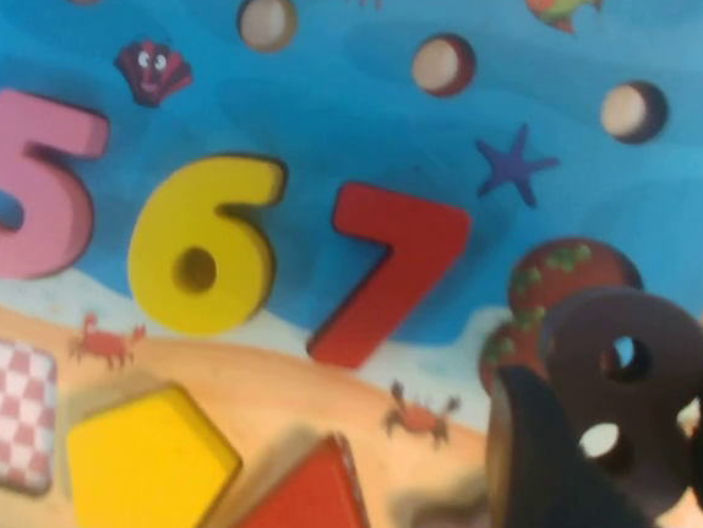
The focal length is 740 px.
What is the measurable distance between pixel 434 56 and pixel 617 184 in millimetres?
45

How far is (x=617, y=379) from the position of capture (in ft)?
0.396

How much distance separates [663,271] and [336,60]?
0.079 meters

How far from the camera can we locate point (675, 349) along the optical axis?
0.116 m

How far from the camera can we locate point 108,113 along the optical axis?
15.4 centimetres

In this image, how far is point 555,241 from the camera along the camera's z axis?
5.99 inches

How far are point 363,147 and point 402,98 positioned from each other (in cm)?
1.2

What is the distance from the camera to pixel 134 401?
0.521 ft

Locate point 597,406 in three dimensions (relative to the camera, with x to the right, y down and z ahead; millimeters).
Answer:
(39, 23, 119)

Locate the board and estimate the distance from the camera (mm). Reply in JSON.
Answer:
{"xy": [323, 113], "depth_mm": 151}

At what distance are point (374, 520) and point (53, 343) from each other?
0.264ft

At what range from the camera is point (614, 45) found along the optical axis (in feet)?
0.498

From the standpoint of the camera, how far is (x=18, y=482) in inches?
6.67

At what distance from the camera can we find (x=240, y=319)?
0.491 ft

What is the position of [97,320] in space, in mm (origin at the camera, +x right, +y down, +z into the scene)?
(-55, 12, 160)
